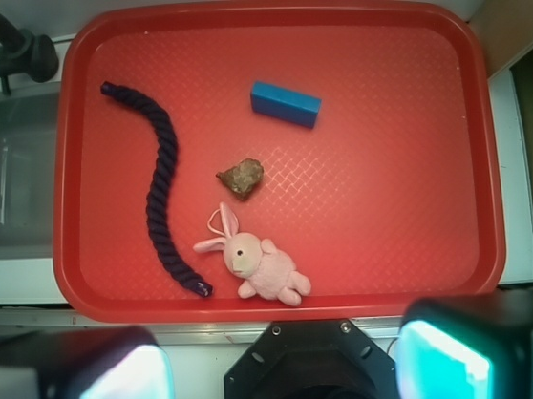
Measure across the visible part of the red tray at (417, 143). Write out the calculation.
True size ≈ 40.9 cm
Opposite edges: (56, 166), (496, 153)
Size in pixels = √((496 - 56)² + (166 - 153)²) = 440 px
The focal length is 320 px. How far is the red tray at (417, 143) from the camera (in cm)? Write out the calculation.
Distance from the camera = focal length · true size / size in pixels = 320 · 40.9 / 440 = 29.7 cm
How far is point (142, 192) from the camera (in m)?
0.288
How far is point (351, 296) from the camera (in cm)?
28.6
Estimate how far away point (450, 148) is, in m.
0.300
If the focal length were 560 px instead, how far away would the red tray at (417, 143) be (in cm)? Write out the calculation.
Distance from the camera = focal length · true size / size in pixels = 560 · 40.9 / 440 = 52.1 cm
